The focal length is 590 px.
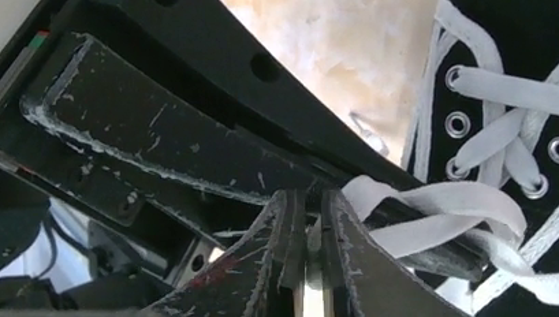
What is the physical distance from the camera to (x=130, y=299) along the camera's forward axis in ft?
0.271

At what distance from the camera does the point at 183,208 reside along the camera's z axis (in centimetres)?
17.1

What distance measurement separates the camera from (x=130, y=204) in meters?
0.169

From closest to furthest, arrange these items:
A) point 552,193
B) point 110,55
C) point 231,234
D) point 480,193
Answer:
point 231,234 → point 110,55 → point 480,193 → point 552,193

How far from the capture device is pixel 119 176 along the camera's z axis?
0.159m

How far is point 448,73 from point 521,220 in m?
0.057

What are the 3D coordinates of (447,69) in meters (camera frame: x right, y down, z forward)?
(0.057, -0.030, 0.196)

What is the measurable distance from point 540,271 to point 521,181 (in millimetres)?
29

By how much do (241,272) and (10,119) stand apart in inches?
2.89

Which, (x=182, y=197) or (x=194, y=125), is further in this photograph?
(x=182, y=197)

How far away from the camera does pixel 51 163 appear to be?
0.147 metres

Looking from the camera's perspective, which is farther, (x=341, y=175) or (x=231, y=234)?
(x=341, y=175)

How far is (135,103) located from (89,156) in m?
0.022

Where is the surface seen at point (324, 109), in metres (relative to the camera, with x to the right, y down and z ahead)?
(0.012, -0.013, 0.159)

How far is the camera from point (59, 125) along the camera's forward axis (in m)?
0.133

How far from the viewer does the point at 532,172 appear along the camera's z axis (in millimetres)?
185

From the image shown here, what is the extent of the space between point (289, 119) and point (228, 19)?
30 mm

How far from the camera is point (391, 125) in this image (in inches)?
11.19

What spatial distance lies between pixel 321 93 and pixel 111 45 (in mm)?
182

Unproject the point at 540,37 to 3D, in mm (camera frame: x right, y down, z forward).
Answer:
(82, -38, 177)

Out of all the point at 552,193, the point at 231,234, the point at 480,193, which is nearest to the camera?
the point at 231,234

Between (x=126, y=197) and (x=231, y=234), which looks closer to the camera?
(x=231, y=234)

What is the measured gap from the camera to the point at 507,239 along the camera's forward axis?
0.548 ft
